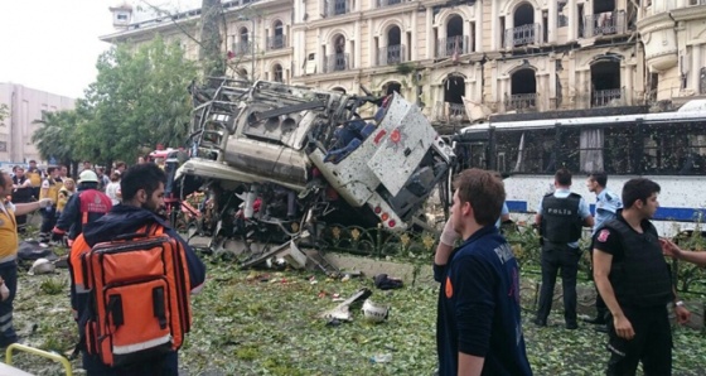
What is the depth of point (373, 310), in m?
6.32
